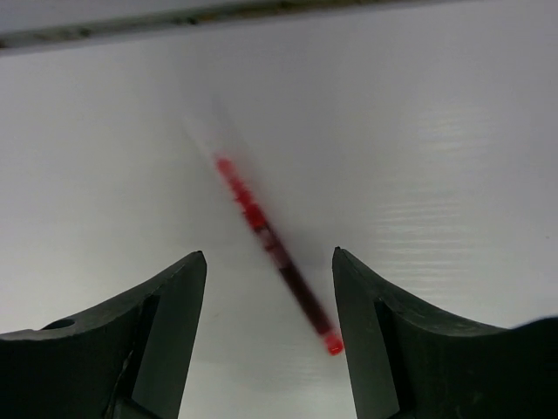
Input: How far off is the surface at (476, 155) from whoever took this picture? Give it in centimeters.
Output: Roughly 16.0 cm.
Input: If I'm looking through this camera, how far away is the red pen @ (275, 253)? Give it in centimeters.
Output: Roughly 17.8 cm.
Input: Estimate how far from the lens the surface at (427, 29) is. Give it in centimeters.
Output: Roughly 15.5 cm.
Input: Which one is farther, camera-wise: the surface at (21, 285) or the surface at (408, 358)?
Output: The surface at (21, 285).
